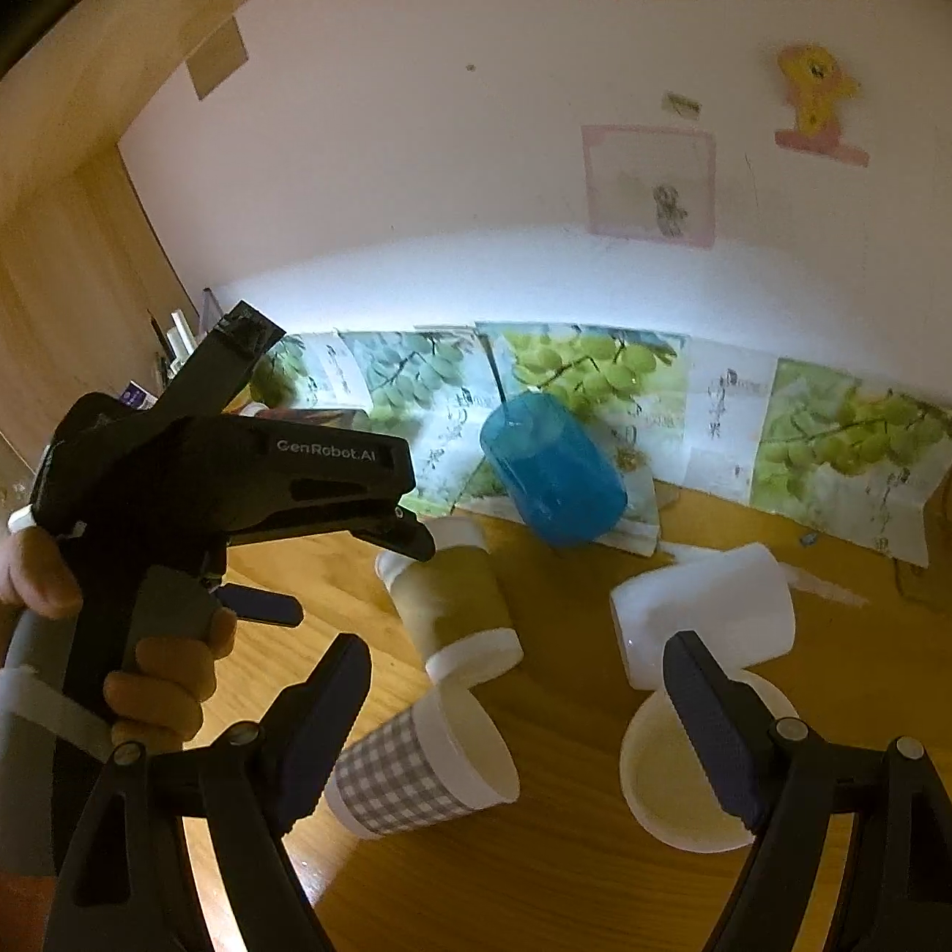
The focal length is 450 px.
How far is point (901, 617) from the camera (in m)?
0.218
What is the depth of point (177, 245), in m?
0.344
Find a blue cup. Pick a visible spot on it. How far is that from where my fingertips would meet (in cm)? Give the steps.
Where the fingertips would meet: at (523, 642), depth ≈ 12.9 cm
Blue cup: at (562, 484), depth ≈ 27.6 cm
Ahead = object depth - fingertip depth = 27.6 - 12.9 = 14.7 cm
Right of the fingertips ≈ 2.5 cm
Down from the fingertips ≈ -5.7 cm
Straight-line distance = sqrt(ahead^2 + right^2 + down^2) = sqrt(14.7^2 + 2.5^2 + (-5.7)^2) = 16.0 cm
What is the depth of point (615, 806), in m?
0.202
